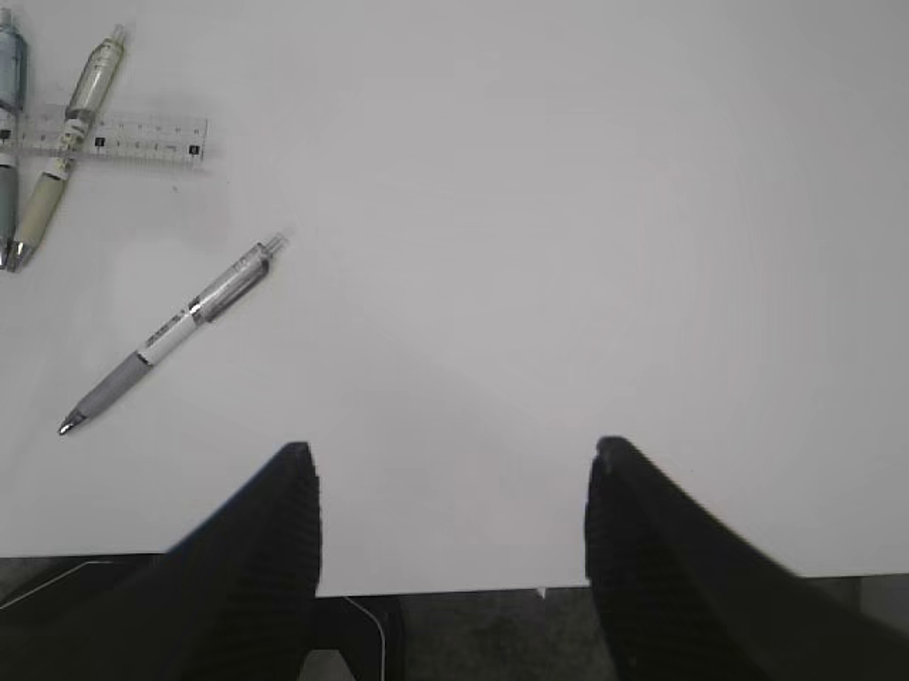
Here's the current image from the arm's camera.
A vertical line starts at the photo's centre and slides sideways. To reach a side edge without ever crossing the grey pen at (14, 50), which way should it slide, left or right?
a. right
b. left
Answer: a
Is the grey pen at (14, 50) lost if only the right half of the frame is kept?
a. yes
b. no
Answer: a
